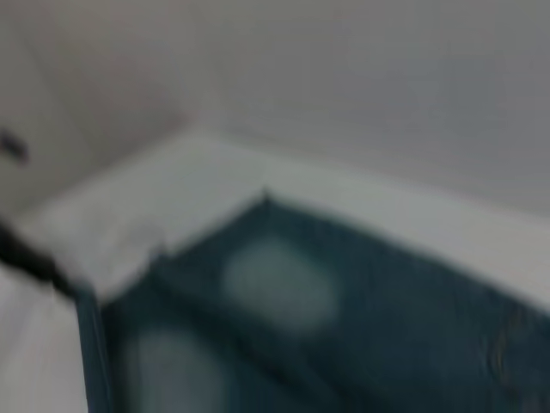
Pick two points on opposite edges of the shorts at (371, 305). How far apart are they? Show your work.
True span ≈ 43.0 cm
Edges: (106, 305), (529, 305)
Span in the image = 529 − 106 = 423 px
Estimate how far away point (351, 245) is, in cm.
53.6
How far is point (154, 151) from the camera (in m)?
0.928
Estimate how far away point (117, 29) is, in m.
0.981
